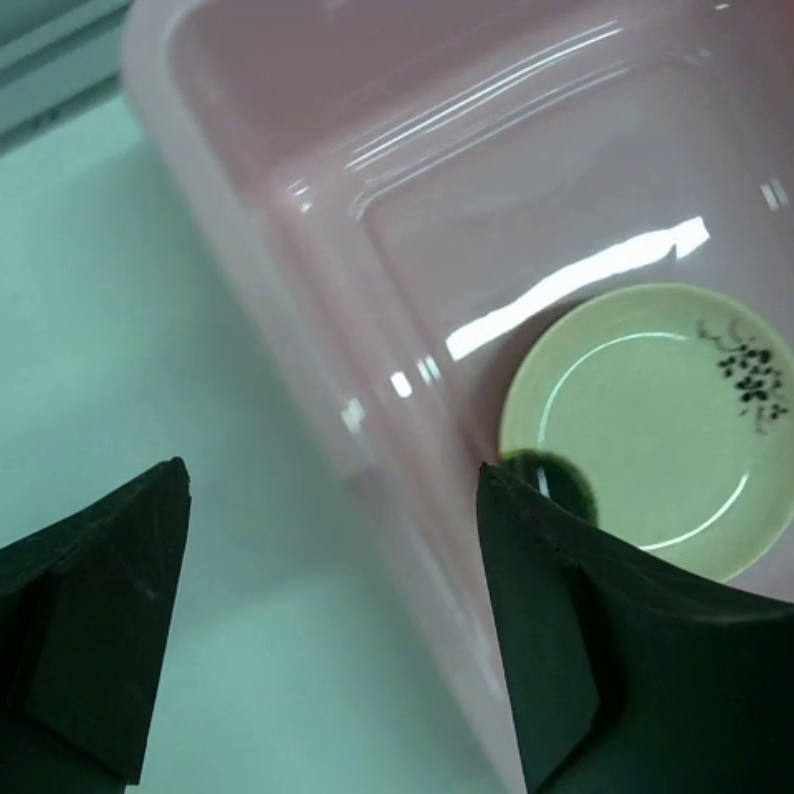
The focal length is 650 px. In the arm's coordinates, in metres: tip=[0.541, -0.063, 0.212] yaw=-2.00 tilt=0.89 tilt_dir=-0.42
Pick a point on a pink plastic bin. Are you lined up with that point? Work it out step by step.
Pink plastic bin: pixel (416, 177)
Going straight down, the gripper lands at: (344, 461)
Offset right in the image ≈ 0.032 m
Offset up in the image ≈ 0.134 m
Image right, in the arm's axes = (cos(yaw), sin(yaw)) = (cos(-2.00), sin(-2.00)) = (-0.416, -0.909)
Image up, in the arm's axes = (-sin(yaw), cos(yaw)) = (0.909, -0.416)
Move = offset right × image right + offset up × image up = 0.032 × (-0.416, -0.909) + 0.134 × (0.909, -0.416) = (0.108, -0.085) m
Target = tip + move = (0.541, -0.063) + (0.108, -0.085) = (0.649, -0.148) m
Distance to move = √(0.108² + (-0.085)²) = 0.137 m
Lined up (within 0.02 m)? 0.137 ≥ 0.02, so no
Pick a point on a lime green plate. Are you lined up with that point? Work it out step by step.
Lime green plate: pixel (662, 397)
Going straight down, the gripper lands at: (344, 461)
Offset right in the image ≈ 0.151 m
Offset up in the image ≈ 0.019 m
Image right, in the arm's axes = (cos(yaw), sin(yaw)) = (cos(-2.00), sin(-2.00)) = (-0.416, -0.909)
Image up, in the arm's axes = (-sin(yaw), cos(yaw)) = (0.909, -0.416)
Move = offset right × image right + offset up × image up = 0.151 × (-0.416, -0.909) + 0.019 × (0.909, -0.416) = (-0.046, -0.145) m
Target = tip + move = (0.541, -0.063) + (-0.046, -0.145) = (0.495, -0.208) m
Distance to move = √((-0.046)² + (-0.145)²) = 0.152 m
Lined up (within 0.02 m)? 0.152 ≥ 0.02, so no
